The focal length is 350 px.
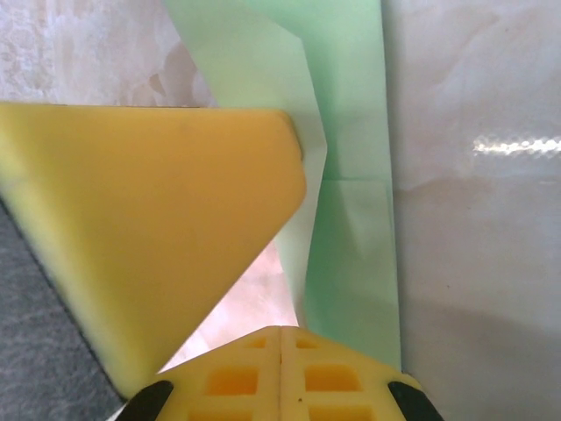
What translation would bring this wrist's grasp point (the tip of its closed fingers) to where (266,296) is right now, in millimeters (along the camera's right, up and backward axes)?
(-5, 7, -26)

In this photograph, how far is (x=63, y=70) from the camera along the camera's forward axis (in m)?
0.235

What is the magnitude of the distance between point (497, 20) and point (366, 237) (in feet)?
0.168

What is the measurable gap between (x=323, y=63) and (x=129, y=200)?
0.061 meters

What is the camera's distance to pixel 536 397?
67 mm

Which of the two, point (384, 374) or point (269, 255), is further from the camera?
point (269, 255)

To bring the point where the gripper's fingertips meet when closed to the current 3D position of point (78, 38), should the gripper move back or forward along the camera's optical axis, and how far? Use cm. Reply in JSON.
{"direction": "forward", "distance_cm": 11.2}

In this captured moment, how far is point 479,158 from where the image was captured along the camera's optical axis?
0.068 m

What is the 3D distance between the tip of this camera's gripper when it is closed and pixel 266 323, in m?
0.030

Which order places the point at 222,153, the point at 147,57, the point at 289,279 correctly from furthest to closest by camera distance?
the point at 147,57 → the point at 289,279 → the point at 222,153

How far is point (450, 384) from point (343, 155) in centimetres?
5.9

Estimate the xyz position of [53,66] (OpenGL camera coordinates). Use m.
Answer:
(-0.166, 0.108, -0.249)

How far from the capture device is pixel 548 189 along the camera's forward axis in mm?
61

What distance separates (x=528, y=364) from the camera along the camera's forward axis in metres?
0.067

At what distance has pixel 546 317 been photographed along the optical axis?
64 millimetres

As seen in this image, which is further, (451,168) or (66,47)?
(66,47)

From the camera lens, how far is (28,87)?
1.016ft

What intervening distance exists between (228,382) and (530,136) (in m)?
0.075

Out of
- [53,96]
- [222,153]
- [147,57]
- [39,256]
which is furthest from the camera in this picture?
[53,96]

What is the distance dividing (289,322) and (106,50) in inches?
6.66

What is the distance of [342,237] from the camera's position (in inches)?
3.62

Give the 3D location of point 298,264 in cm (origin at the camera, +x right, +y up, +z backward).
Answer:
(0.5, -1.5, -10.2)

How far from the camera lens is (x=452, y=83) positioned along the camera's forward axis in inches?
2.71

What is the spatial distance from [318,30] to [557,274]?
0.072 metres

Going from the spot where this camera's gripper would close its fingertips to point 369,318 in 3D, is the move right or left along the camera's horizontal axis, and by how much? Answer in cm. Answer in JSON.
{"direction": "right", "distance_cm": 2.3}

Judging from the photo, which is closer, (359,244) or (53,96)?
(359,244)

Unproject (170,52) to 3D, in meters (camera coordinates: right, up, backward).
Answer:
(-0.044, 0.065, -0.138)
